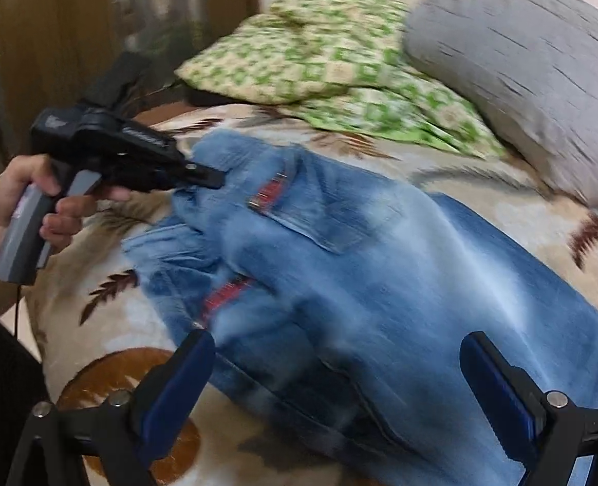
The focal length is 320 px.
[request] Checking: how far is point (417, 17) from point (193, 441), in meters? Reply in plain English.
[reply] The distance separating point (417, 17) and point (193, 441) is roughly 0.725m.
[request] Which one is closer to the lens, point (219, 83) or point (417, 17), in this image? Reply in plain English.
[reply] Looking at point (219, 83) and point (417, 17), the camera sits closer to point (417, 17).
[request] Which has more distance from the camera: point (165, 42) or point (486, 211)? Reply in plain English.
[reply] Between point (486, 211) and point (165, 42), the one lying at greater depth is point (165, 42).
